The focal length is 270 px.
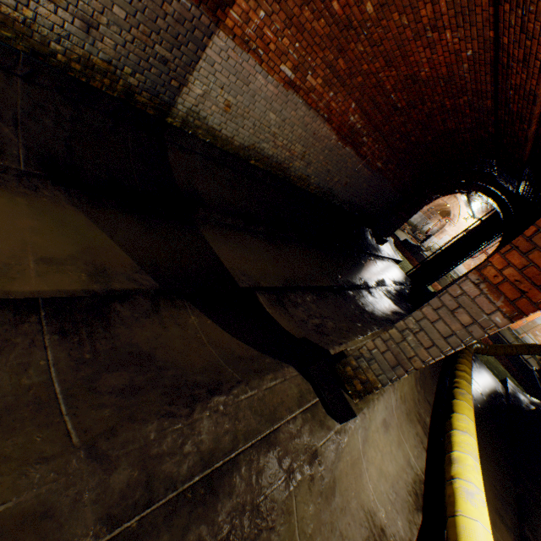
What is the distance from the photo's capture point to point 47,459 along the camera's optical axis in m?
1.36

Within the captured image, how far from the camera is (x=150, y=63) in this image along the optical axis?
12.7ft

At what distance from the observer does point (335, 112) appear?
6.11 metres

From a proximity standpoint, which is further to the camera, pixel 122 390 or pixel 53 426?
pixel 122 390

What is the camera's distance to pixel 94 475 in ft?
4.64

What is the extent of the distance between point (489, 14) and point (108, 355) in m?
6.51

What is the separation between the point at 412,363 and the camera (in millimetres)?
2494

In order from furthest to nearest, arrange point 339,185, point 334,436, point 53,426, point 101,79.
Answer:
1. point 339,185
2. point 101,79
3. point 334,436
4. point 53,426

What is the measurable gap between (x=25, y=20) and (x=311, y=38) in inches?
154

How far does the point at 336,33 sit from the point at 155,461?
6.23 meters

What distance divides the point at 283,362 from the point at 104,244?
7.80ft

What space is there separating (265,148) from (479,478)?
6.54 meters

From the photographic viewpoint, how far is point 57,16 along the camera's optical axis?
311cm

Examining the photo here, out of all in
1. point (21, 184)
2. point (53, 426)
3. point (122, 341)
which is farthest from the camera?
point (21, 184)

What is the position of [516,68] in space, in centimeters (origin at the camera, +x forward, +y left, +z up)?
(425, -388, 318)

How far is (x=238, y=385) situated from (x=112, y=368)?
1.01m

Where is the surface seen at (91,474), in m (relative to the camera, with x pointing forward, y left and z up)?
(1.41, 0.93, -1.06)

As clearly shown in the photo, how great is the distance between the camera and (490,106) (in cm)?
598

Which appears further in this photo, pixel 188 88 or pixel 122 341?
pixel 188 88

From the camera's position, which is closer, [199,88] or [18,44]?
[18,44]

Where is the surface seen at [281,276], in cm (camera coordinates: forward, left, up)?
(512, -22, -12)

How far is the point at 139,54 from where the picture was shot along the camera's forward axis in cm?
372

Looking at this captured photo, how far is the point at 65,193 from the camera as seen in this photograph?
3.14 meters
